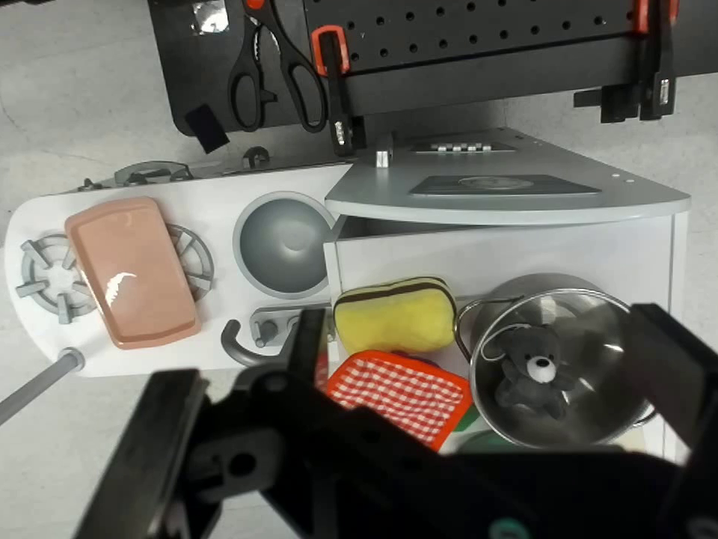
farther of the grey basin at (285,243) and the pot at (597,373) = grey basin
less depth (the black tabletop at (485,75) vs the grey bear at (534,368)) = grey bear
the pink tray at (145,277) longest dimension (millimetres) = 229
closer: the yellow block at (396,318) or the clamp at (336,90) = yellow block
